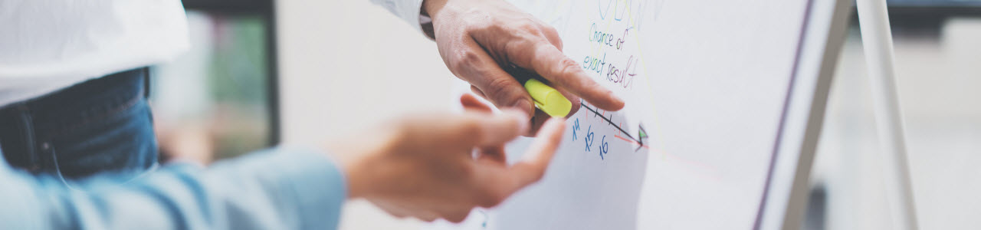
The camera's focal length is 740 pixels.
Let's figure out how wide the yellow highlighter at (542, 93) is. 0.022 m
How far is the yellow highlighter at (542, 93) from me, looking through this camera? 0.644 m
